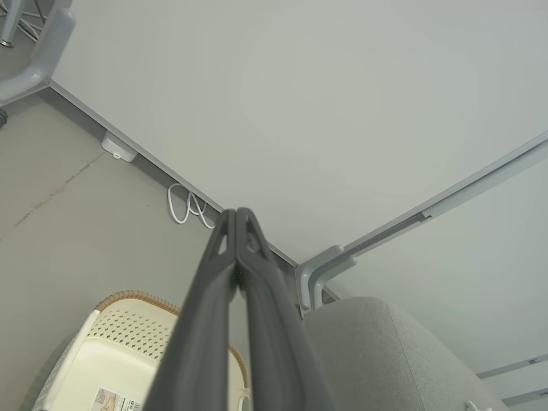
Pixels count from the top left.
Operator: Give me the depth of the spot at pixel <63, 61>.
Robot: 58.0 cm
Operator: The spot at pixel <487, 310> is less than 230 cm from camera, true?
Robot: yes
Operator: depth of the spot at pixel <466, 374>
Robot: 72.6 cm
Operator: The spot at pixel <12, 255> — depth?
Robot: 42.6 cm
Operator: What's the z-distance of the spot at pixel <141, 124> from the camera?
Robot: 67.8 cm
